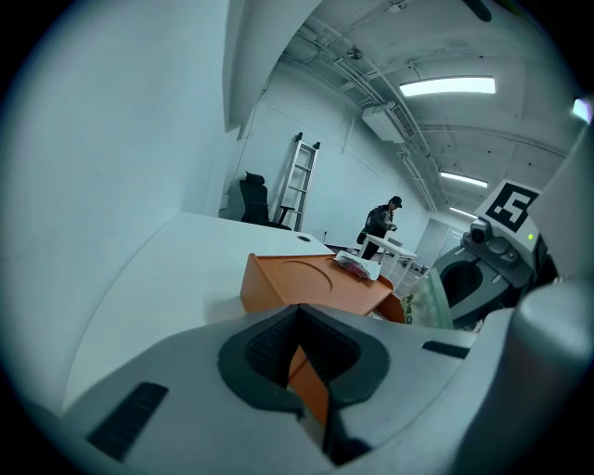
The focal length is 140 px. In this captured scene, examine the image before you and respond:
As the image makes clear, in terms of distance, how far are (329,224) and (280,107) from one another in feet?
8.126

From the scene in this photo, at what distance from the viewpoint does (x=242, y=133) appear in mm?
1449

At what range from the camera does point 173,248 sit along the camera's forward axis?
0.801 feet

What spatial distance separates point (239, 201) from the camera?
209.6cm

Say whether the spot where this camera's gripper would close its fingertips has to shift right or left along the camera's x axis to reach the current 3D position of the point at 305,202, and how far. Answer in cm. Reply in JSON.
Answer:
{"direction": "right", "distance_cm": 12.5}

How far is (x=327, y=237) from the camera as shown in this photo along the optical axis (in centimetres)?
322.9

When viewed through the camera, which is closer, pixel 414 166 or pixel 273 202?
pixel 273 202

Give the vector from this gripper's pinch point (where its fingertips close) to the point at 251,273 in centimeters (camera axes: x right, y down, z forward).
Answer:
(-7.0, -0.5, 6.9)

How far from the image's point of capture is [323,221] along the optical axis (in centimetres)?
299.8

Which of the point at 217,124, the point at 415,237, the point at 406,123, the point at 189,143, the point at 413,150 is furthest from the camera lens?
the point at 415,237

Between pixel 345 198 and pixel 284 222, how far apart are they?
5.037ft

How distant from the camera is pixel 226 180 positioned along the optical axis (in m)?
1.887

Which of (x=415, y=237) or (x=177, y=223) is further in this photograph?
(x=415, y=237)

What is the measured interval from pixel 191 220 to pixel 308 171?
223.4 cm

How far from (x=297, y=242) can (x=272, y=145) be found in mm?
2122

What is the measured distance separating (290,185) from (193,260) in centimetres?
232.1

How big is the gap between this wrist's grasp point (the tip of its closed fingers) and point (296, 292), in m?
0.055

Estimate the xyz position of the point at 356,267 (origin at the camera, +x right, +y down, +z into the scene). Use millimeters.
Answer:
(111, 58, 250)

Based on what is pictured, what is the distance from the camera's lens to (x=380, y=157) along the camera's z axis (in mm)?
3028

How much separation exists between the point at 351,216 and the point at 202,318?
352.4cm

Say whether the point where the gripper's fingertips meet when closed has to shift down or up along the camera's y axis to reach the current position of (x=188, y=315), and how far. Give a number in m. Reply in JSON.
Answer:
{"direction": "down", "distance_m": 0.050}

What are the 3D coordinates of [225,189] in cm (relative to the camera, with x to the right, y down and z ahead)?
(-111.2, -72.1, 192.8)

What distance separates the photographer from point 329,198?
2.844 metres

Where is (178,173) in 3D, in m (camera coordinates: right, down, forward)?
(-0.382, -0.202, 0.344)

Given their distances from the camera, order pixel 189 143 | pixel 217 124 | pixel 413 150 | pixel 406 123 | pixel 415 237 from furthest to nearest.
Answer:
pixel 415 237 → pixel 413 150 → pixel 406 123 → pixel 217 124 → pixel 189 143

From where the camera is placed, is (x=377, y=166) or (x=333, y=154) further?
(x=377, y=166)

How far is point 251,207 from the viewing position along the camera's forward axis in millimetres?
1732
